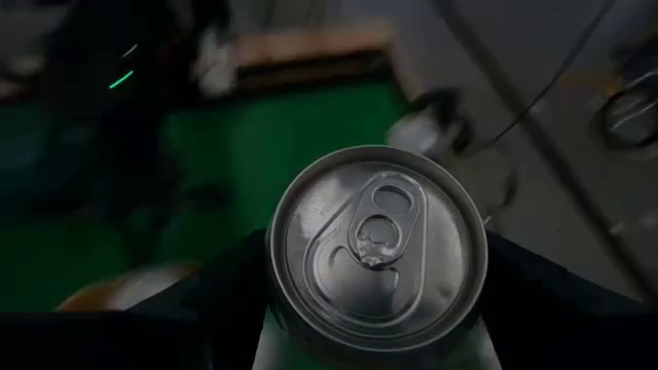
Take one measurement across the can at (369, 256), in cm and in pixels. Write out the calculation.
Physical size ≈ 5.6 cm
Endpoints: (267, 256), (486, 256)
Size in the image = 486 - 267 = 219 px
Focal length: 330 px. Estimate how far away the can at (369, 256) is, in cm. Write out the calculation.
Depth = focal length · physical size / size in the image = 330 · 5.6 / 219 = 8.4 cm
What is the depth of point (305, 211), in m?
0.091
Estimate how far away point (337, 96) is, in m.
0.604
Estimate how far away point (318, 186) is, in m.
0.095
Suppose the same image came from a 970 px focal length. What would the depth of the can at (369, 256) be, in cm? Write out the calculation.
Depth = focal length · physical size / size in the image = 970 · 5.6 / 219 = 24.8 cm
